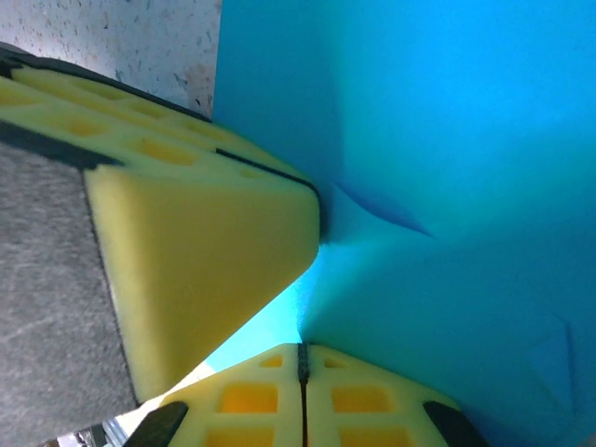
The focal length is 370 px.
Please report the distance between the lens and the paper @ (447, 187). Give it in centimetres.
about 5.7 centimetres
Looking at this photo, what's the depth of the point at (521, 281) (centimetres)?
about 5.3 centimetres
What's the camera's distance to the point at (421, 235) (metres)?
about 0.062 metres
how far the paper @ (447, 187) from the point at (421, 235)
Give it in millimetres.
about 9 millimetres
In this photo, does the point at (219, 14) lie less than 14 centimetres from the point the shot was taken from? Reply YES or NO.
YES
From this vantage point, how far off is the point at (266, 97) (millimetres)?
about 79 millimetres
